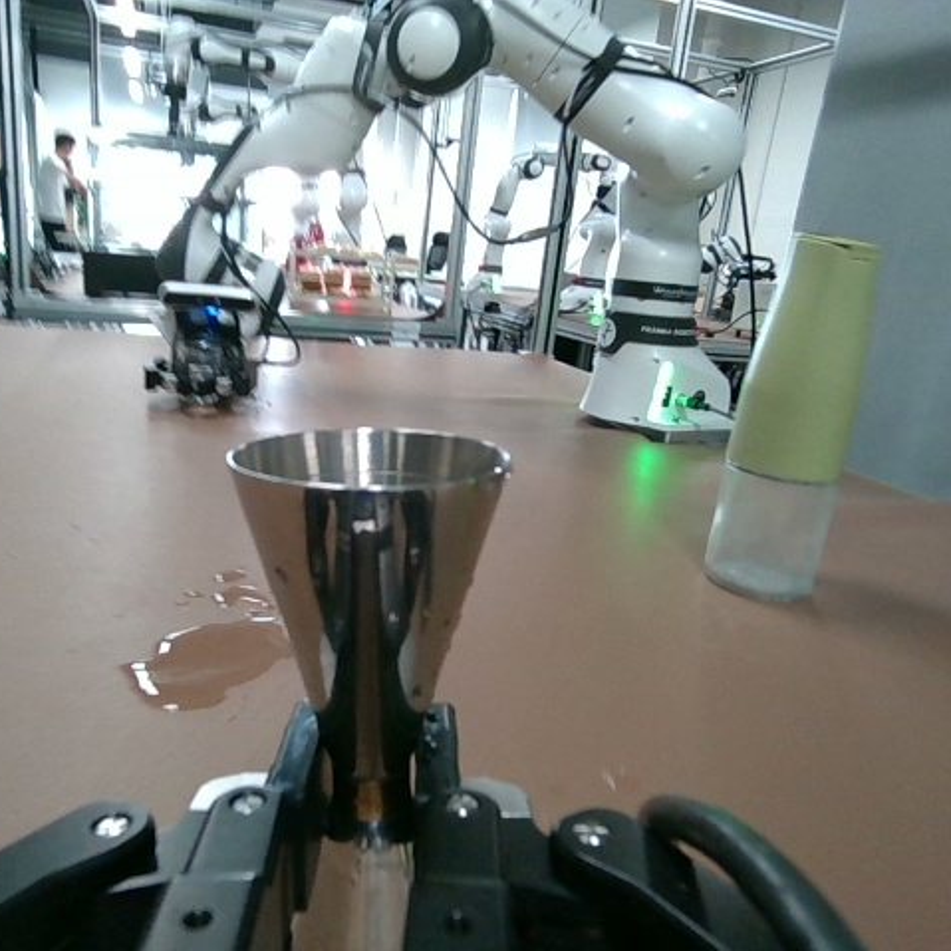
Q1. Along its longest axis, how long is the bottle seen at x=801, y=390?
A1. From one end to the other, the bottle seen at x=801, y=390 is roughly 232 mm.

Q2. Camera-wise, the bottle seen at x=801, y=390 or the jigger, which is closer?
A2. Weighing the bottle seen at x=801, y=390 against the jigger for camera distance, the nearer is the jigger.

